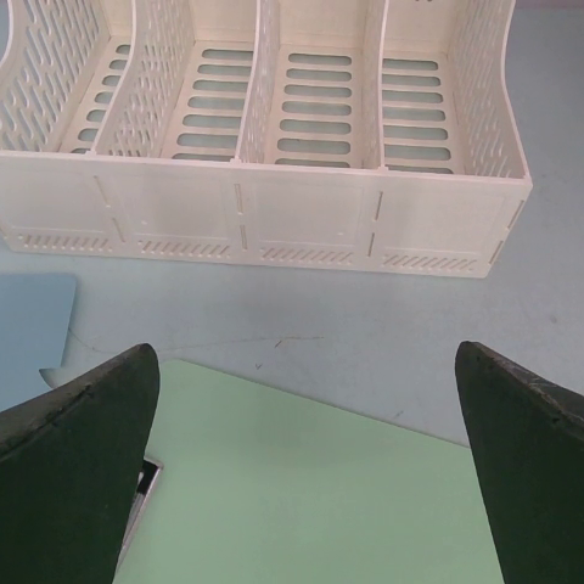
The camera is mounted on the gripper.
* **gripper advance needed to reach the green sheet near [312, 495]:** 0.5 inches
